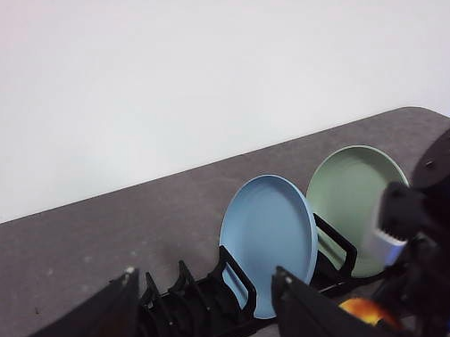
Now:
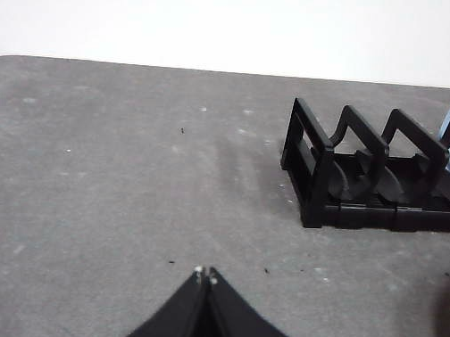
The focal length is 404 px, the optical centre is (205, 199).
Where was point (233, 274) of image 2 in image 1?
out of view
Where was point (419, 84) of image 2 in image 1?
[218, 159]
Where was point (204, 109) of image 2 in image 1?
[50, 271]
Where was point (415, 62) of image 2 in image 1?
[208, 147]
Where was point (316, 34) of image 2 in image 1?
[125, 155]
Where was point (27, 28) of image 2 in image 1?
out of view
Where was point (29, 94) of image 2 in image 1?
out of view
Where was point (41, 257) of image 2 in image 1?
out of view
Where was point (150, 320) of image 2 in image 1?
on the gripper
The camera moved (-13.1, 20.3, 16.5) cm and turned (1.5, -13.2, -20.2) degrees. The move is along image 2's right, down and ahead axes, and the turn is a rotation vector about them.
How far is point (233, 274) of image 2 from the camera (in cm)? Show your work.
In image 1: out of view, so can't triangulate
Depth by eye ≈ 30.4 cm
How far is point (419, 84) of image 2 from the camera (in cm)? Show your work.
In image 1: (218, 159)
Lens distortion: small
Without the rotation = (218, 159) rotated by (-1.5, 13.2, 20.2) degrees = (323, 192)
Parallax in y = 192 - 84 = 108 px
Pixels from centre = 192 - 199 = -7 px
Depth = (focal length × move down - pixels from centre × move ahead) / parallax = (404 × 20.3 - (-7) × 16.5) / 108 = (8201.2 - (-115.5)) / 108 = 8316.7 / 108 = 77.0 cm
